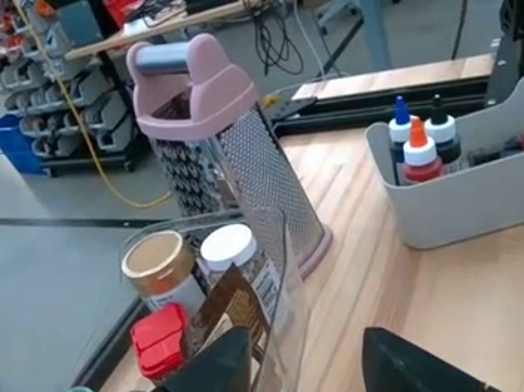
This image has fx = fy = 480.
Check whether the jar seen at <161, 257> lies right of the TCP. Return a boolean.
False

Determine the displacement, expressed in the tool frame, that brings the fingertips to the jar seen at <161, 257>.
Left by 3.9 in, then down by 2.9 in, then forward by 11.2 in

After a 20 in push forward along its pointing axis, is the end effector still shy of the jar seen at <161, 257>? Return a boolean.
False

